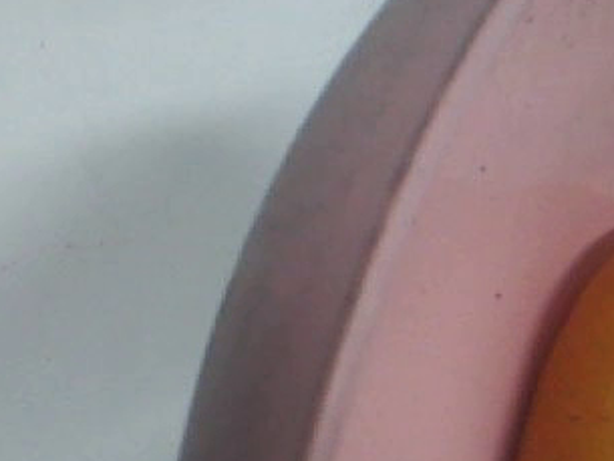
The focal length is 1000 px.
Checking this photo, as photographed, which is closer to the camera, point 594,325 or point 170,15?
point 594,325

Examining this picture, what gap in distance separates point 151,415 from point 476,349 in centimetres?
18.5

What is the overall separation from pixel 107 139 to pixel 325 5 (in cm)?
10.3

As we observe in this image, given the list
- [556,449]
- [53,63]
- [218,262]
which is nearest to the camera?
[556,449]

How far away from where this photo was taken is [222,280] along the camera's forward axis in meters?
0.334

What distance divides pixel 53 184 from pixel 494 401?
0.163m

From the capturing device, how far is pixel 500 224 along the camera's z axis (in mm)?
151

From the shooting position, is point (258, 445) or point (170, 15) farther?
point (170, 15)

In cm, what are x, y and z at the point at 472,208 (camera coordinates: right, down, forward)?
(2.3, -0.3, 14.5)

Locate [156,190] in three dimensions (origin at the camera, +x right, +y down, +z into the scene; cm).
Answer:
(-4.6, -1.3, 30.8)

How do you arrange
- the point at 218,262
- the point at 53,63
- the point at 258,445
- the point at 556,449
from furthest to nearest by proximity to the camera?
the point at 218,262, the point at 53,63, the point at 556,449, the point at 258,445

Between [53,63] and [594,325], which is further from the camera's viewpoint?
[53,63]

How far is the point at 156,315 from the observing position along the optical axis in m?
0.314

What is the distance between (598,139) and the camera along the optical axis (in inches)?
6.41

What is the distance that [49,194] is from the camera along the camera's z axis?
280 millimetres

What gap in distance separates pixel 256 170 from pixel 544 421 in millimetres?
191

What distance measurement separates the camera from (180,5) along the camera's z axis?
0.307 meters

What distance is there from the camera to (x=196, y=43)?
31.4cm

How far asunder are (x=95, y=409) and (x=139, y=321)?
31 millimetres

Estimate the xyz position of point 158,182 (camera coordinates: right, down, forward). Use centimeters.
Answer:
(-4.6, -1.5, 30.9)

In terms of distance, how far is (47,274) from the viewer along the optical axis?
28.3cm

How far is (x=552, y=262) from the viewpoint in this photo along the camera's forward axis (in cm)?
16.4

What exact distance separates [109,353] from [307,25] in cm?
13.2
